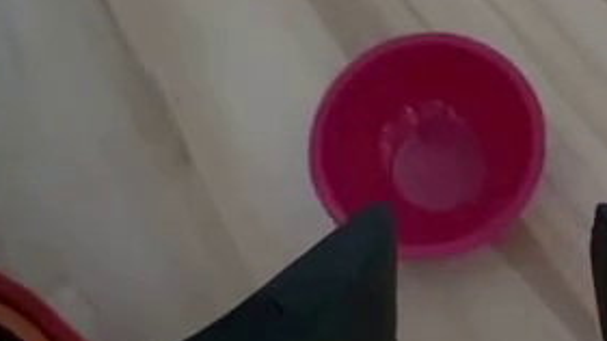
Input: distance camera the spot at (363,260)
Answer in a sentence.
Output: The camera is separated from the spot at (363,260) by 8.4 centimetres.
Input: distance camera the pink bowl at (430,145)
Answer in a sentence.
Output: The camera is separated from the pink bowl at (430,145) by 37.6 centimetres.
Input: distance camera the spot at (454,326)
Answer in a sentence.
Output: The camera is separated from the spot at (454,326) by 35.7 centimetres.
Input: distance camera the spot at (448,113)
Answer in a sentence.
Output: The camera is separated from the spot at (448,113) by 37.3 centimetres.
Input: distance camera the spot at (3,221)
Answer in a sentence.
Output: The camera is separated from the spot at (3,221) by 46.0 centimetres.
